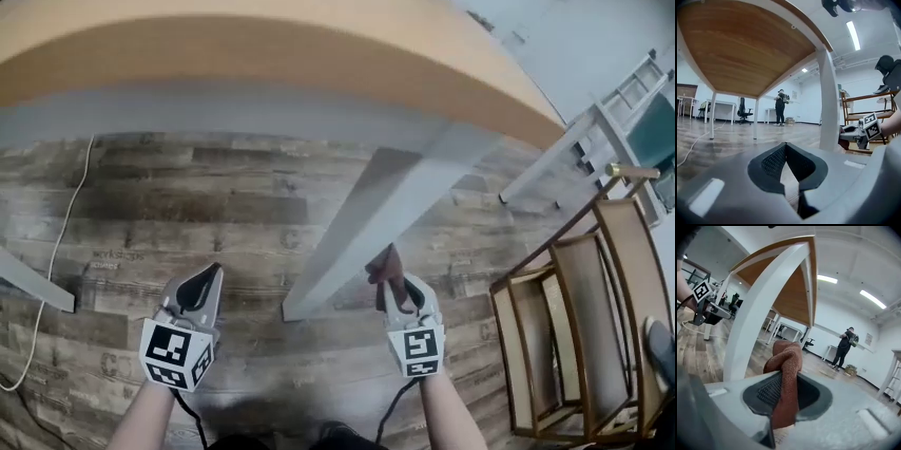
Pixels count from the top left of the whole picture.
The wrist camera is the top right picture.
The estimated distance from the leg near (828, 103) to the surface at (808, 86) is 4653 millimeters.
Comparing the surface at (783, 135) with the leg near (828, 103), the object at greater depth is the surface at (783, 135).
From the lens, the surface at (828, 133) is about 184 millimeters away.
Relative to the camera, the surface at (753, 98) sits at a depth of 1021 millimeters.
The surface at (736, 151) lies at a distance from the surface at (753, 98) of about 837 millimeters.
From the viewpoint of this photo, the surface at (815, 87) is 3915 millimeters away.
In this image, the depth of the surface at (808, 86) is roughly 4330 millimeters.
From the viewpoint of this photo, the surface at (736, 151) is 514 millimeters away.
